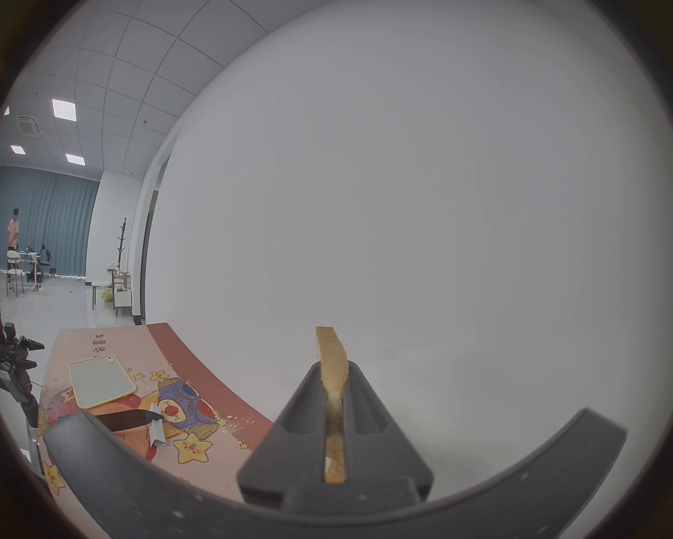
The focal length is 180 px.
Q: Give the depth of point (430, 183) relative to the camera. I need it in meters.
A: Seen from the camera, point (430, 183) lies at a depth of 0.240 meters.
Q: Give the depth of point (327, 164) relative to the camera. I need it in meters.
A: Seen from the camera, point (327, 164) lies at a depth of 0.320 meters.
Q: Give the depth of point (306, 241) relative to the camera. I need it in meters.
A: Seen from the camera, point (306, 241) lies at a depth of 0.338 meters.
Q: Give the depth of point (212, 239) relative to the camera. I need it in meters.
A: Seen from the camera, point (212, 239) lies at a depth of 0.507 meters.
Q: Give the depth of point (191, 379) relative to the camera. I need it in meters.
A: Seen from the camera, point (191, 379) lies at a depth of 0.427 meters.
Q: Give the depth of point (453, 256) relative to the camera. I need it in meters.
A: Seen from the camera, point (453, 256) lies at a depth of 0.224 meters.
